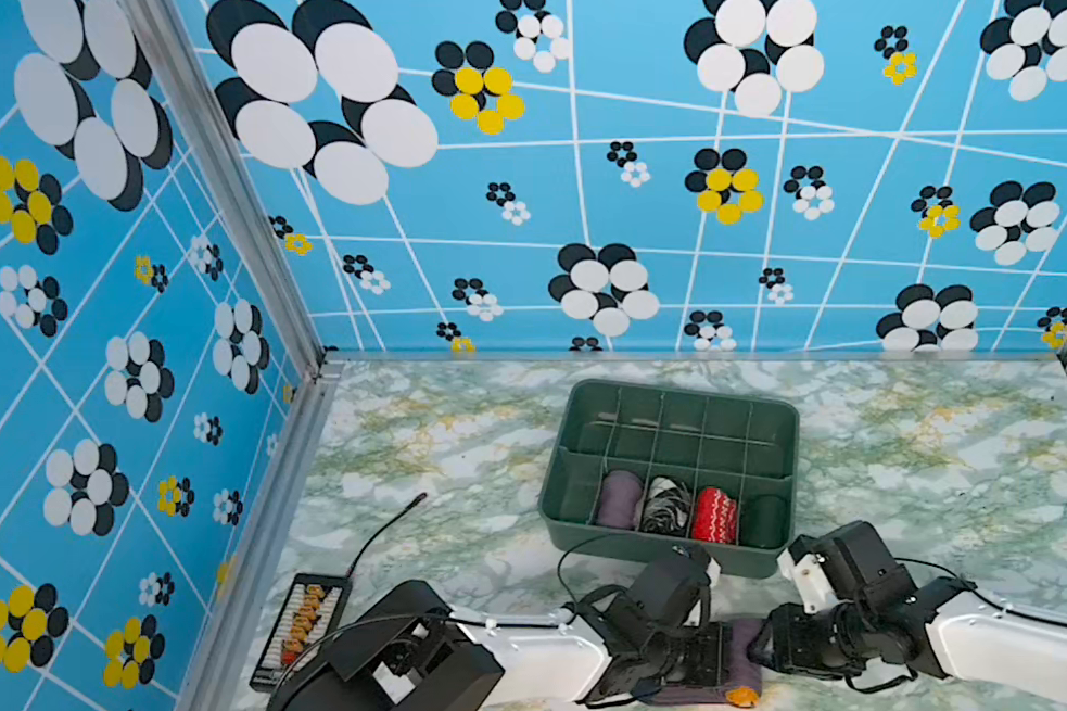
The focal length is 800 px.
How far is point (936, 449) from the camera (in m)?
1.111
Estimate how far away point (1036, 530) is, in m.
1.032
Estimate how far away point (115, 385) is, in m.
0.825
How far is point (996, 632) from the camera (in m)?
0.595
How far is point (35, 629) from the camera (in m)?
0.721
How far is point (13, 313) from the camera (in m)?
0.694
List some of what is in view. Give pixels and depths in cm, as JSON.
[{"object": "purple rolled sock", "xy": [621, 489], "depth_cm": 99.8}, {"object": "green compartment tray", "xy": [709, 471], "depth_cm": 100.8}, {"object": "black white rolled sock", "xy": [667, 504], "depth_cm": 97.8}, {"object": "green rolled sock", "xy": [762, 509], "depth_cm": 98.7}, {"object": "black antenna cable", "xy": [419, 498], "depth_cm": 106.2}]
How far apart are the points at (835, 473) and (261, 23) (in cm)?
88.1
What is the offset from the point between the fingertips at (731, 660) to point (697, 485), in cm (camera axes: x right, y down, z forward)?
-3.2, -19.2, 8.9
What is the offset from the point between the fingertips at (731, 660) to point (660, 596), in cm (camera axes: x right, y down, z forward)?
-8.4, -11.1, -18.0
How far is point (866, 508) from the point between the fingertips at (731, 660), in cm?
29.0
